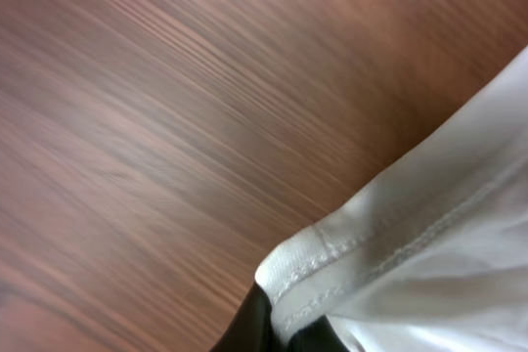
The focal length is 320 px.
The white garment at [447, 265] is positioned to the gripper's right.
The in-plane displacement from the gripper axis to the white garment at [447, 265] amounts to 72 millimetres right and 22 millimetres down.
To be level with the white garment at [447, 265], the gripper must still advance 35 millimetres.
